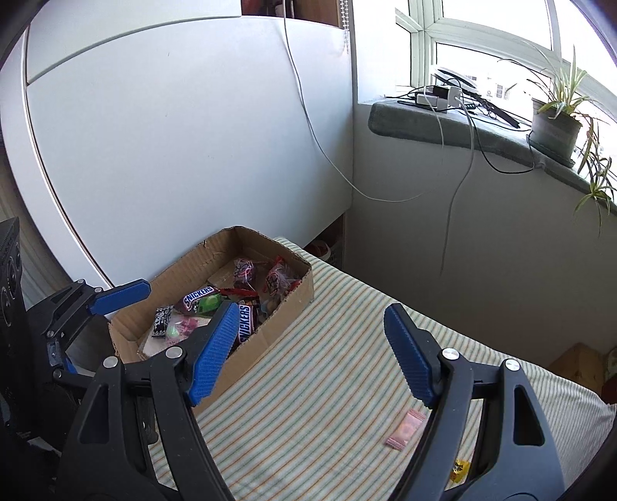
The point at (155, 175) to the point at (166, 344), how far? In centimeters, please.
approximately 21.0 cm
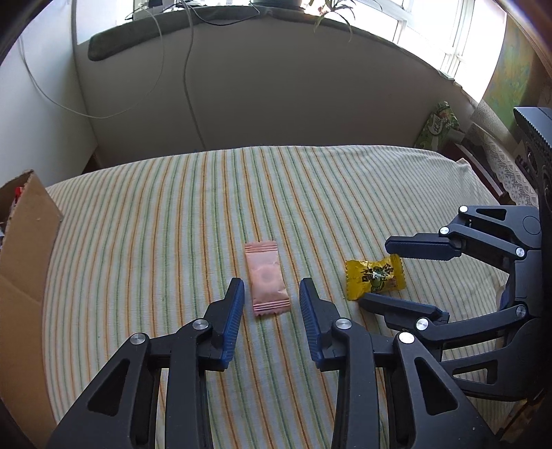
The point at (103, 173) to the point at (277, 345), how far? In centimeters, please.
approximately 23.3 cm
